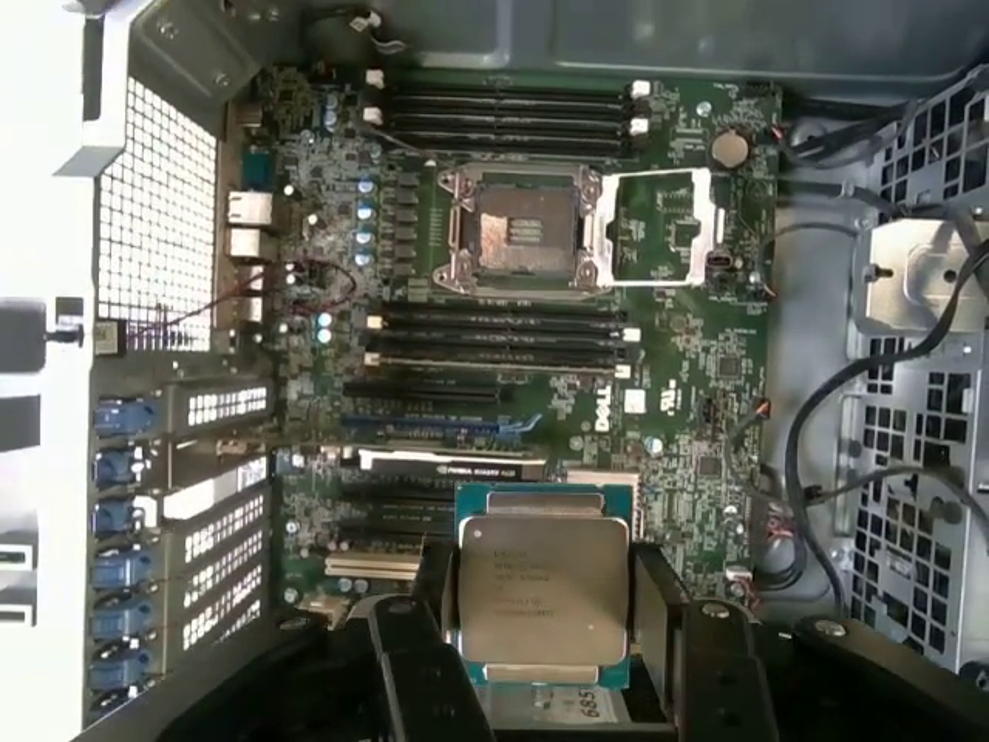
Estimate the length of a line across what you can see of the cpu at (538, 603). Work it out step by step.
Physical span ≈ 5.1 cm
Edges: (537, 684), (541, 484)
Apparent span = √((541 - 537)² + (684 - 484)²) = 200 px
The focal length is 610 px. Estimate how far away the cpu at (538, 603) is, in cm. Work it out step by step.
Distance from the camera = focal length × physical span / apparent span = 610 × 5.1 / 200 = 15.6 cm
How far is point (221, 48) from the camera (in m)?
0.272
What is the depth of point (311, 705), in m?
0.099
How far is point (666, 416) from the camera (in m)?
0.358
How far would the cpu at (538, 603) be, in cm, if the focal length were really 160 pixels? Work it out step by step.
Distance from the camera = focal length × physical span / apparent span = 160 × 5.1 / 200 = 4.1 cm
